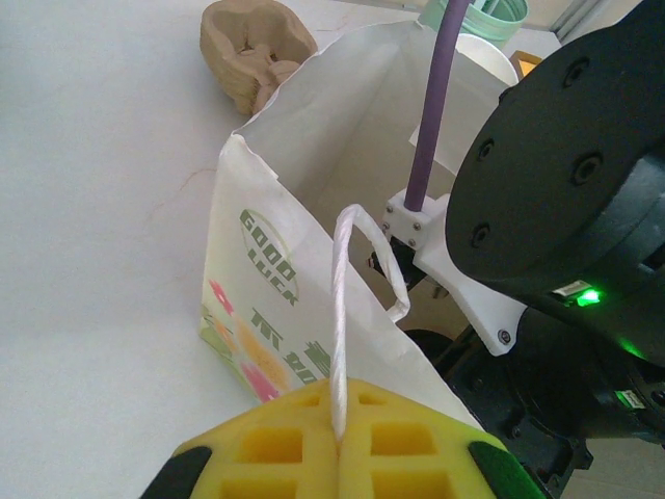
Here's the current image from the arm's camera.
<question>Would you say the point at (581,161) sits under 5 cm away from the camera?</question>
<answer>nope</answer>
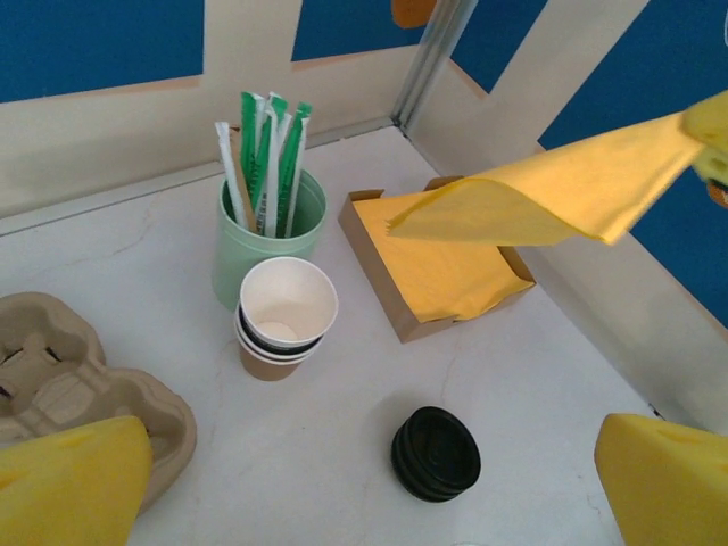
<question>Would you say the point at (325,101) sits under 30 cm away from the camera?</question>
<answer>nope</answer>
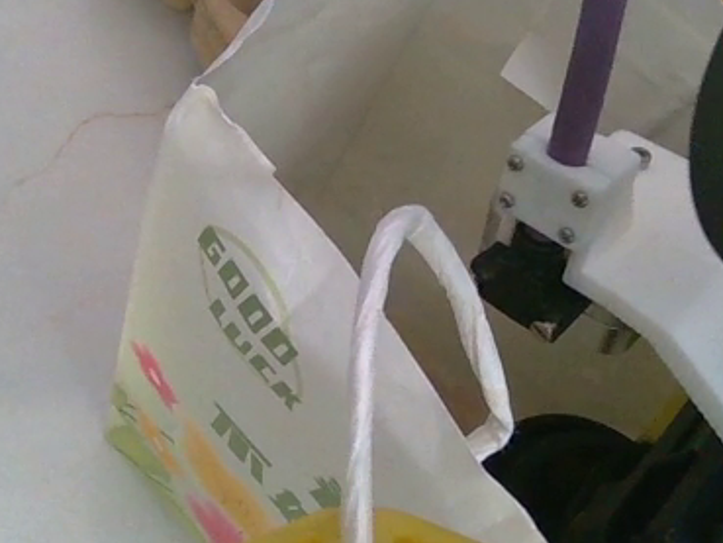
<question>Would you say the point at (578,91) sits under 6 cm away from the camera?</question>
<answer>nope</answer>
